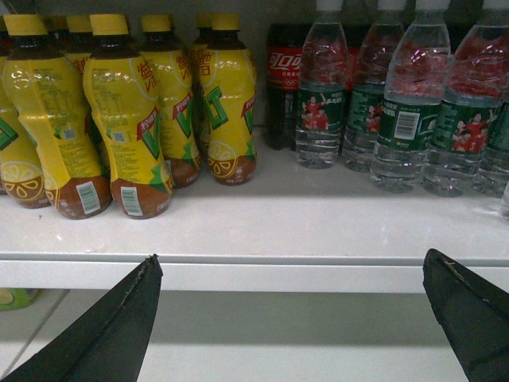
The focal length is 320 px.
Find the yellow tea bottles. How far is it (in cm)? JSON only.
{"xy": [128, 119], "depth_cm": 30.2}
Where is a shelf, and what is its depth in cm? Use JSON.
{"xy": [262, 219], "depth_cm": 36.9}
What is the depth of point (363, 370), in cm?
47.1
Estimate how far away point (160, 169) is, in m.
0.35
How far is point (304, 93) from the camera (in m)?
0.43
